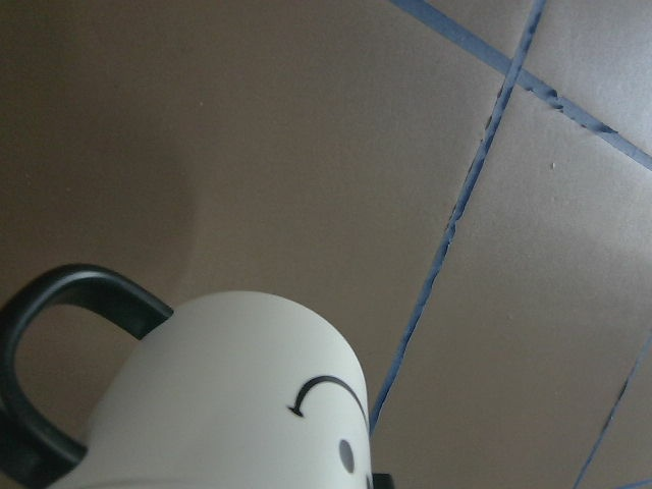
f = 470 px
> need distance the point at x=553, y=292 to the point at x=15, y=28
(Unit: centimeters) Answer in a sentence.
The actual distance between the point at x=553, y=292 and the point at x=15, y=28 is close to 35.3 cm.
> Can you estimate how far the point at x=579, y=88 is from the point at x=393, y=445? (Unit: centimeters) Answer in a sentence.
distance from the point at x=393, y=445 to the point at x=579, y=88 is roughly 27.2 cm
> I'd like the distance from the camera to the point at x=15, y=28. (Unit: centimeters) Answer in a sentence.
Looking through the camera, the point at x=15, y=28 is about 17.6 cm away.
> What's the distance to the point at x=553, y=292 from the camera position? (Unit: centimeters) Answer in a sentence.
The point at x=553, y=292 lies at roughly 34.9 cm from the camera.
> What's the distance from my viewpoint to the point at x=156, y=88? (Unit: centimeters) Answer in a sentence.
The point at x=156, y=88 lies at roughly 20.1 cm from the camera.
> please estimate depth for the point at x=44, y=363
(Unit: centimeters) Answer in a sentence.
From the lens, the point at x=44, y=363 is about 23.1 cm away.
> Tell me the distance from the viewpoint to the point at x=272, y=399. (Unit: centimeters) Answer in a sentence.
The estimated depth of the point at x=272, y=399 from the camera is 11.0 cm.
